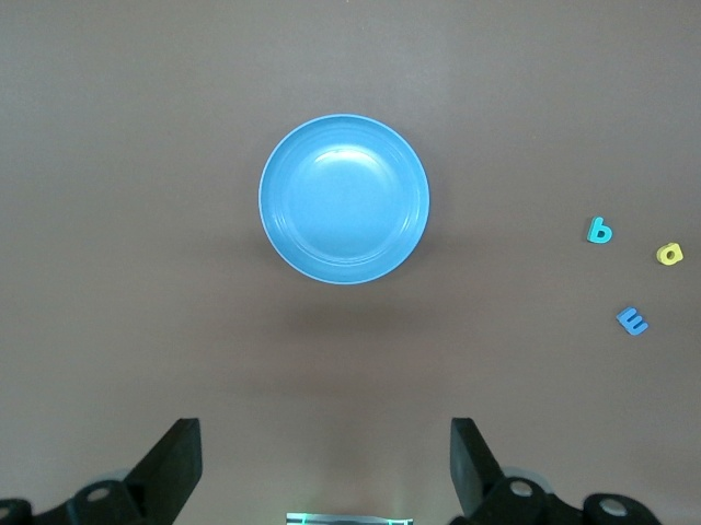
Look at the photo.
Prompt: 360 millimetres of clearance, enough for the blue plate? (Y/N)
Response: Y

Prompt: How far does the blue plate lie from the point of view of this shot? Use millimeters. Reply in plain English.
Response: It's about 507 millimetres away.

